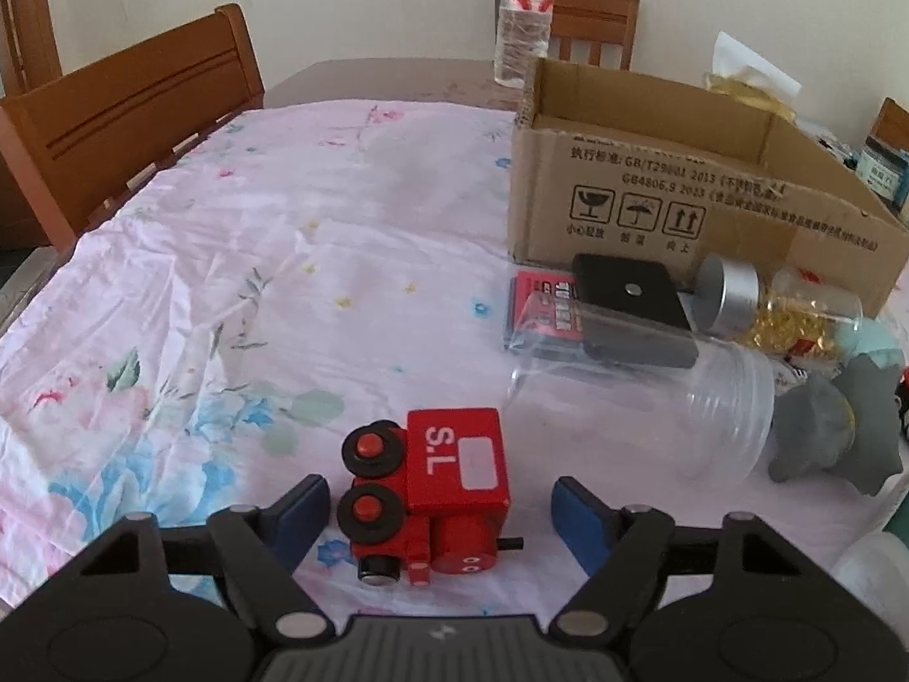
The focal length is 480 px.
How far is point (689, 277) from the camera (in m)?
0.230
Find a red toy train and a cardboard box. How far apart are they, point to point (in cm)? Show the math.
Red toy train: pixel (427, 500), depth ≈ 12.7 cm
Cardboard box: pixel (624, 164), depth ≈ 19.3 cm
Gap in the image plane ≈ 15.6 cm
Depth gap = 19.3 - 12.7 = 6.6 cm
Total distance = √(gap in the image plane² + depth gap²) = √(15.6² + 6.6²) = 16.9 cm
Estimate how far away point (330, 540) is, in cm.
14.9
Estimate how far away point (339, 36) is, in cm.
113.1
